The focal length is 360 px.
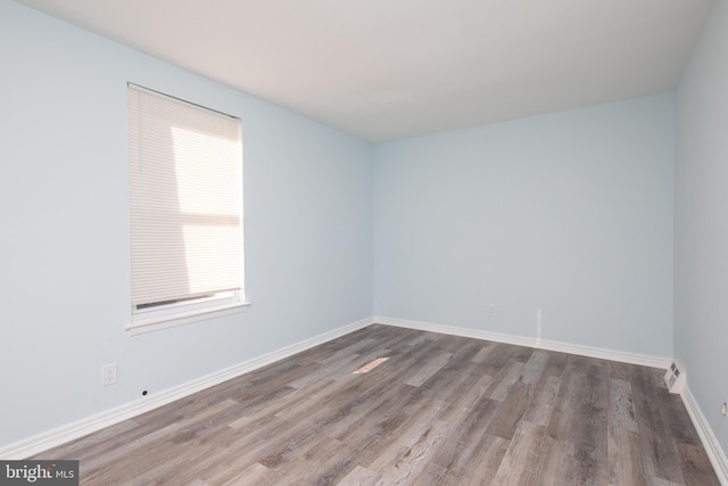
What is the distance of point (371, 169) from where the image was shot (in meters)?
4.98

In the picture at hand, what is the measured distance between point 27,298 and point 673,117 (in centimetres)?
495

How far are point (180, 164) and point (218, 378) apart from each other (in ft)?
5.73

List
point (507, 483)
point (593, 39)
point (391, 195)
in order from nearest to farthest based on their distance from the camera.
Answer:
point (507, 483) → point (593, 39) → point (391, 195)

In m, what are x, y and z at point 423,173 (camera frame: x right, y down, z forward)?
(0.76, -0.89, 4.59)

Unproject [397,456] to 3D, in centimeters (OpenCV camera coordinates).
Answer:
(18, 117, 197)

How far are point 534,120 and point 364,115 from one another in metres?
1.81

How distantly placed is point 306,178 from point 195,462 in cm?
272

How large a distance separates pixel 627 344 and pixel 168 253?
4.11m

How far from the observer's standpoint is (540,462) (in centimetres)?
192

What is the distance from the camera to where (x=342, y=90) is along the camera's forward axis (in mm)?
3164

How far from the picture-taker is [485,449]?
204 cm

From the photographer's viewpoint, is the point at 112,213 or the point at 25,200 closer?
the point at 25,200

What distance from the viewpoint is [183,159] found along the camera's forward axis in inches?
109

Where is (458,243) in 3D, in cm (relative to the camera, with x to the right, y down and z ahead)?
(115, 0, 436)

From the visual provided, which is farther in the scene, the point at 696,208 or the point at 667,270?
the point at 667,270

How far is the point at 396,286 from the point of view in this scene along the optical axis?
16.0 ft

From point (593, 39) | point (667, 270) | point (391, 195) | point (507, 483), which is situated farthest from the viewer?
point (391, 195)

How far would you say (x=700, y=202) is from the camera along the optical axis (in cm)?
229

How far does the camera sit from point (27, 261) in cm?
199

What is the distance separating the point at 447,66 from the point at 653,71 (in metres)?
1.60

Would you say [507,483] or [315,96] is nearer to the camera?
[507,483]

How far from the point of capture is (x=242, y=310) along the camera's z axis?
3.19 metres
